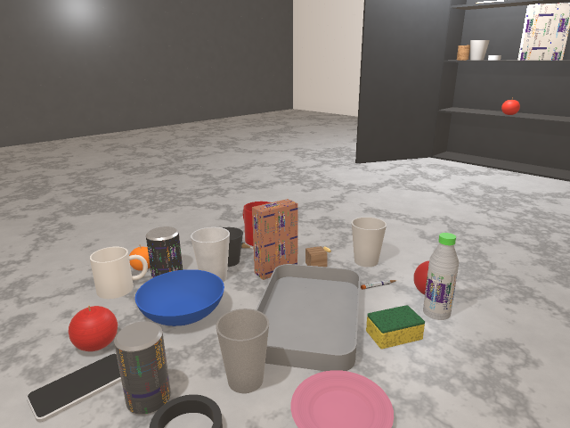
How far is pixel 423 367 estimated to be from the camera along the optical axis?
0.699m

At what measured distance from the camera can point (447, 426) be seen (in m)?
0.589

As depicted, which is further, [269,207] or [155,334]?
[269,207]

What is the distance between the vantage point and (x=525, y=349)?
73.8 centimetres

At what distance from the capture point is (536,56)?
1691 millimetres

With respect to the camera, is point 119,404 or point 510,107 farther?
point 510,107

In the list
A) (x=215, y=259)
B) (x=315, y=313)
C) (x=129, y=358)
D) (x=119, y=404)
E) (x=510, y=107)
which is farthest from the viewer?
(x=510, y=107)

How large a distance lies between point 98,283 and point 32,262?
11.82 inches

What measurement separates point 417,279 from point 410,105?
4.216 ft

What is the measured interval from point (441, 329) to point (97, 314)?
63.2 cm

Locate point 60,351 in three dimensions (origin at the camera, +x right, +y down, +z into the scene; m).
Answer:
(-0.402, 0.246, 0.744)

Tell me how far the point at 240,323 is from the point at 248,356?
0.237 ft

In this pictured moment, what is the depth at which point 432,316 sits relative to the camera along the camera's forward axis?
82.6cm

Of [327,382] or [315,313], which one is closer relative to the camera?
[327,382]

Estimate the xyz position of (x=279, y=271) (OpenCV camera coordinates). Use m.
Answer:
(-0.013, 0.133, 0.965)

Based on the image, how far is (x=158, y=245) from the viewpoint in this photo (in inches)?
36.88

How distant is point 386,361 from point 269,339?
8.34 inches

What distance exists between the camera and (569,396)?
0.638 meters

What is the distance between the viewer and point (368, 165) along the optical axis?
195.5cm

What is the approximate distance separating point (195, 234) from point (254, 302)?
0.699 ft

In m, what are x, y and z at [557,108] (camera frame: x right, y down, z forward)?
(1.165, -0.452, 1.781)

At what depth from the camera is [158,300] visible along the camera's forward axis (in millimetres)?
870

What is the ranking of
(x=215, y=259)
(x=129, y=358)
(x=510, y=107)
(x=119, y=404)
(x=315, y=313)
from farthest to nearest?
(x=510, y=107) > (x=215, y=259) > (x=315, y=313) > (x=119, y=404) > (x=129, y=358)
